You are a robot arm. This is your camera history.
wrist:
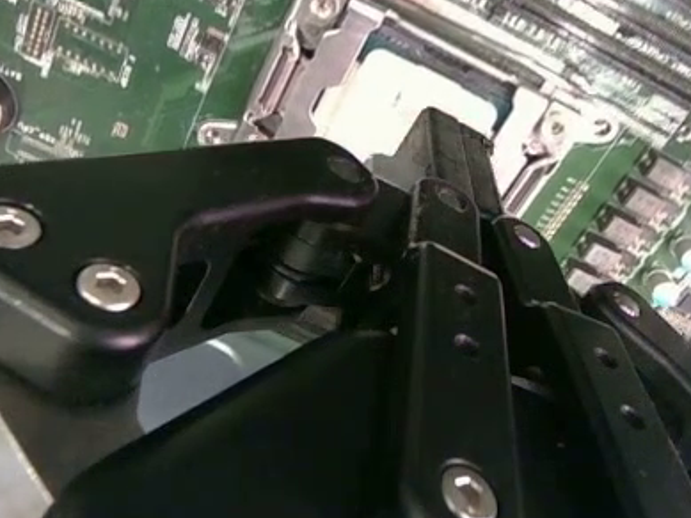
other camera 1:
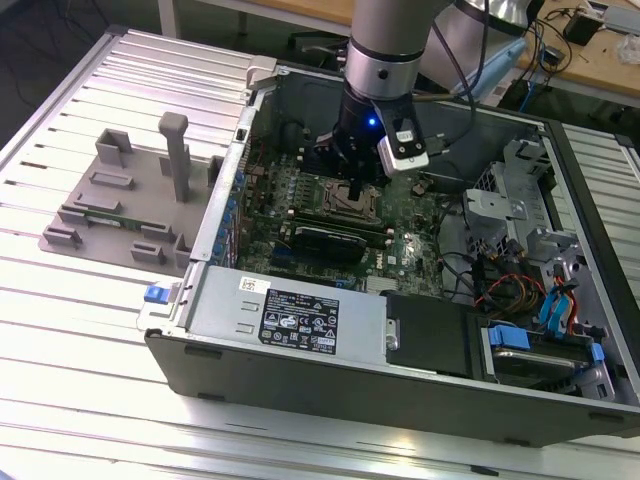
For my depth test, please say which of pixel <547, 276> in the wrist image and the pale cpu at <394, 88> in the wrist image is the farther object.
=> The pale cpu at <394, 88> in the wrist image
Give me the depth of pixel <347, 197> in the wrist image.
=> 11.0 centimeters
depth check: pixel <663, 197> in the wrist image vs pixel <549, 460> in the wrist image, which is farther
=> Pixel <663, 197> in the wrist image
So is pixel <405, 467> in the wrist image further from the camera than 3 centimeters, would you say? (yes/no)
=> Yes
